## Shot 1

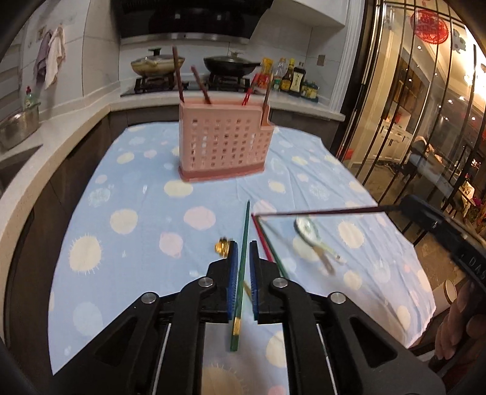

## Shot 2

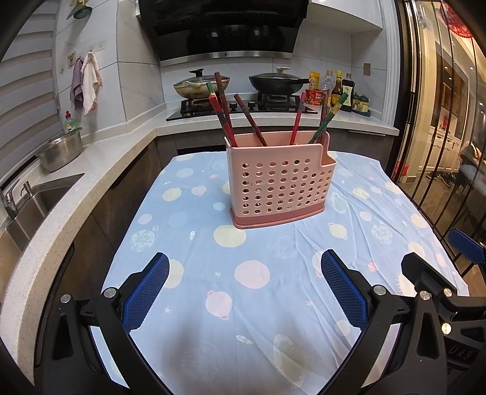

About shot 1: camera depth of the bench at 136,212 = 10 inches
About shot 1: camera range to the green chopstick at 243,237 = 11 inches
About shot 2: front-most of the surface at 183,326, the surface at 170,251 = the surface at 183,326
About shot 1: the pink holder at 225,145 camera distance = 13 inches
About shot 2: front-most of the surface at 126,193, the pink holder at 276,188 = the pink holder at 276,188
